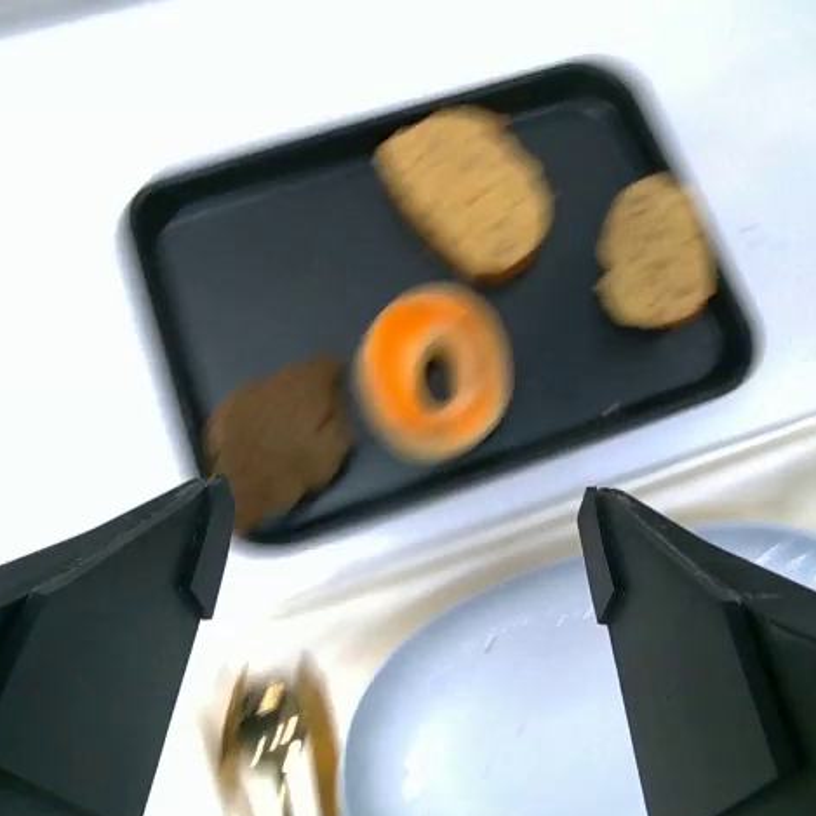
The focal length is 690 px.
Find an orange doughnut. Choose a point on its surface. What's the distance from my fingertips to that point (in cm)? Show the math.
Where the fingertips would meet: at (401, 500), depth ≈ 14.9 cm
Orange doughnut: at (442, 322), depth ≈ 38.0 cm
Forward = object depth - fingertip depth = 38.0 - 14.9 = 23.1 cm
Right of the fingertips ≈ 1.3 cm
Down from the fingertips ≈ -7.3 cm
Distance = √(forward² + right² + down²) = √(23.1² + 1.3² + (-7.3)²) = 24.3 cm
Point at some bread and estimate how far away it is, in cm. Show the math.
Pixel: (461, 181)
Edges: (422, 122), (527, 265)
Apparent span = √((527 - 422)² + (265 - 122)²) = 177 px
True span ≈ 11.1 cm
Distance from the camera = focal length · true span / apparent span = 690 · 11.1 / 177 = 43.3 cm
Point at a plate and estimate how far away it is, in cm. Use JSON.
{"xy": [489, 729], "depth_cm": 36.2}
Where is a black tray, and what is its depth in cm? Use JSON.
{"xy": [274, 251], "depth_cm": 42.3}
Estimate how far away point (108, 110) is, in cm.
43.8
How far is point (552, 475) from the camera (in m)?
0.402
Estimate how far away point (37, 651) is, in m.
0.083
